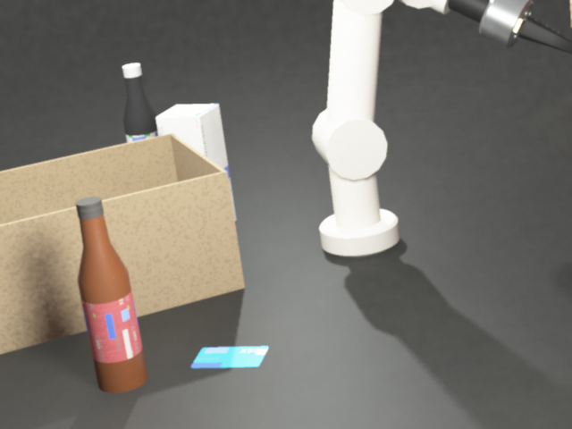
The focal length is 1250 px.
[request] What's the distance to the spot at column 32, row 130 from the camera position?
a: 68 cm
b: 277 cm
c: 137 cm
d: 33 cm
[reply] b
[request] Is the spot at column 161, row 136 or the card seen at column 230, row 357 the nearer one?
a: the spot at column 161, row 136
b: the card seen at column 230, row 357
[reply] b
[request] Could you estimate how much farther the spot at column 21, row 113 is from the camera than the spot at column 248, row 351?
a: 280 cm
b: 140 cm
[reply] b
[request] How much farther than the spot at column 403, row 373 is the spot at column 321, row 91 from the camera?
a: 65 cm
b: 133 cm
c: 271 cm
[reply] b
